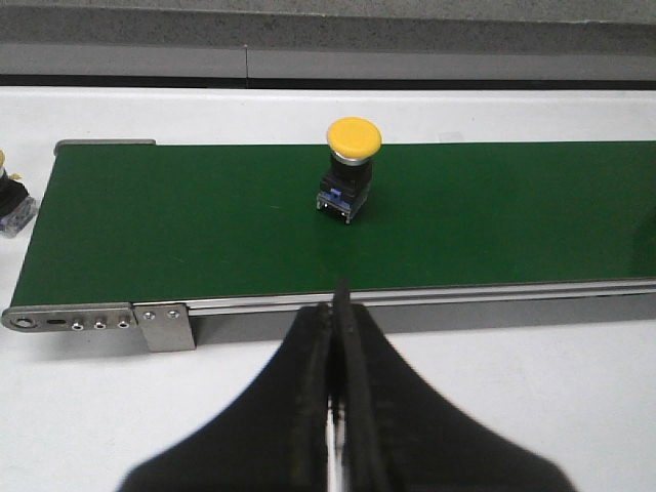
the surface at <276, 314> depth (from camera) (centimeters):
41.3
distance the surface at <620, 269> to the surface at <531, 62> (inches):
12.5
